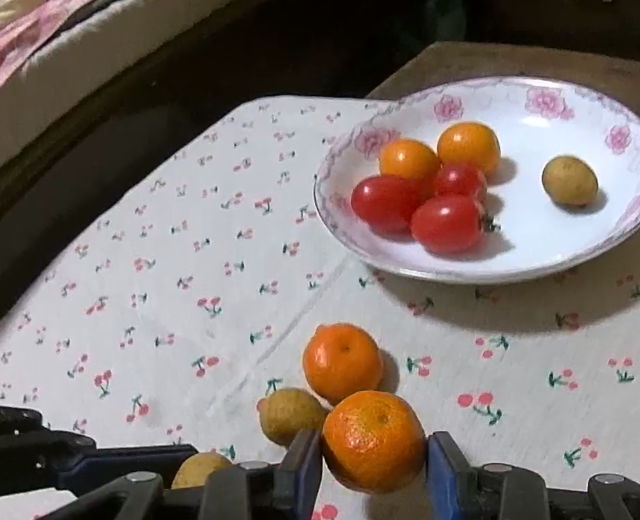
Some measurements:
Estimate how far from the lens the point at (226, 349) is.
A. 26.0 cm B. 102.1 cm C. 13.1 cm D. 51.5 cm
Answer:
A
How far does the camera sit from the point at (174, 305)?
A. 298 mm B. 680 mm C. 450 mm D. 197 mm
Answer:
A
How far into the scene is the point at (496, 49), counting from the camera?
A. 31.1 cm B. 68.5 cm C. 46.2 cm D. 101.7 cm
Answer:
C
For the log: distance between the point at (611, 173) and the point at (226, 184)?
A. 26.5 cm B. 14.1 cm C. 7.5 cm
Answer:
A
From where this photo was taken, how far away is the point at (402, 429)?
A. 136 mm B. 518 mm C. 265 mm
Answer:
A
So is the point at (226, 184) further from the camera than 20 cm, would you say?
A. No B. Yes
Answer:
B
